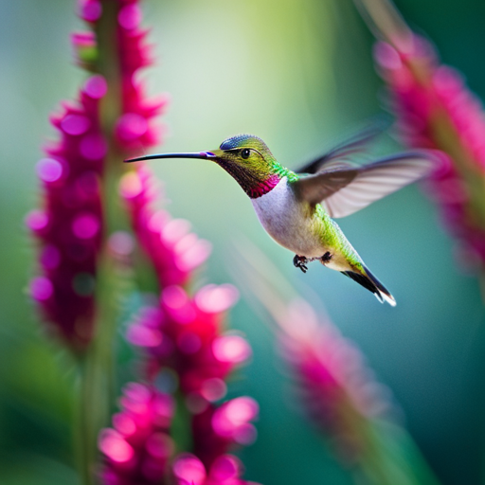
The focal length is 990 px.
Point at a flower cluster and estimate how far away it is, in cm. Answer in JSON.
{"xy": [188, 338], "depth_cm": 32.9}
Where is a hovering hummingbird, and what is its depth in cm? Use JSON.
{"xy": [315, 196], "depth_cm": 27.3}
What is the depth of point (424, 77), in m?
0.359
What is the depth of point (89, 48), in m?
0.320
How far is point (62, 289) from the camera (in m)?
0.338
